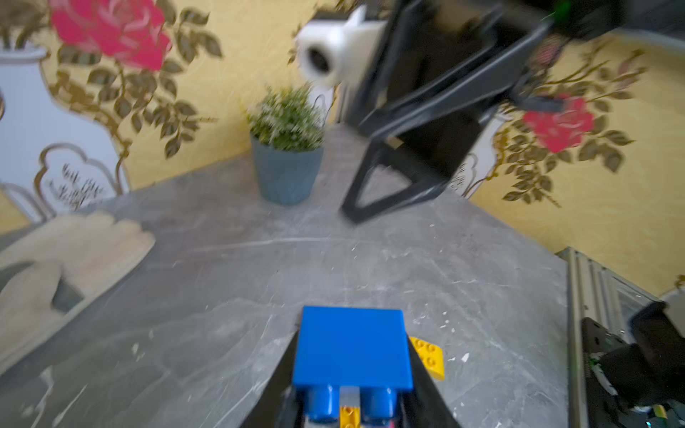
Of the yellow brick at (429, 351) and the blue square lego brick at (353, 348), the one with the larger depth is the yellow brick.
